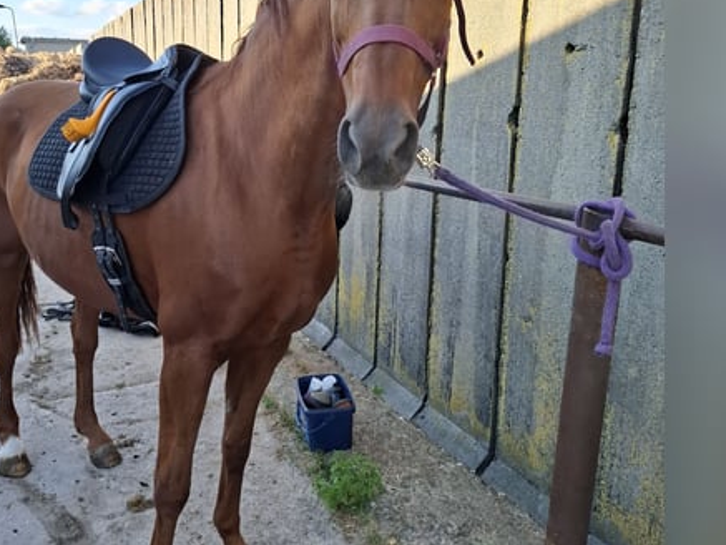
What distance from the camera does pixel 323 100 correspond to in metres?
1.59

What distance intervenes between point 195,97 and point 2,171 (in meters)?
1.43

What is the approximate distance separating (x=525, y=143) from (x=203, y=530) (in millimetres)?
1968

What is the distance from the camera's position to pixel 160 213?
73.9 inches

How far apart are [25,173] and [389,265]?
194 centimetres

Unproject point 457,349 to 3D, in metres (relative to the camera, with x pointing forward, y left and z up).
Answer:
(3.10, -0.43, -0.35)

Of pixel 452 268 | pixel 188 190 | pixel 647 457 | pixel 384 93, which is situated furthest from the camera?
pixel 452 268

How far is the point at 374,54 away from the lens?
1250mm

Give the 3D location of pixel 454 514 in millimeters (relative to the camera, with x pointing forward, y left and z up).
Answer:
(2686, -353, -951)

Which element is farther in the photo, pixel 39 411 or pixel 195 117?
pixel 39 411

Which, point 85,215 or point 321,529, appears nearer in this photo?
point 85,215

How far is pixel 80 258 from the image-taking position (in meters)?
2.30

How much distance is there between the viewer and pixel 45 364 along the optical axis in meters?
3.98

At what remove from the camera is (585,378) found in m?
1.52

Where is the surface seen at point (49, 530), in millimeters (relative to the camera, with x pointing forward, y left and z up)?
(2456, 1203, -984)

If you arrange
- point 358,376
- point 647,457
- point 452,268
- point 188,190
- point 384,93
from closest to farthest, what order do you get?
point 384,93 → point 188,190 → point 647,457 → point 452,268 → point 358,376

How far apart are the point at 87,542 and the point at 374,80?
2.09 metres

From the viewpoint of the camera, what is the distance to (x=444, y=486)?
9.40 feet

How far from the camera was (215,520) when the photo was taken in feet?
7.51

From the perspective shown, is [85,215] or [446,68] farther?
[446,68]

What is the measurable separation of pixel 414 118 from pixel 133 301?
1290 millimetres

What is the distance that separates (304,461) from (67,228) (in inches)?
59.6

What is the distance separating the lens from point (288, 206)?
172cm
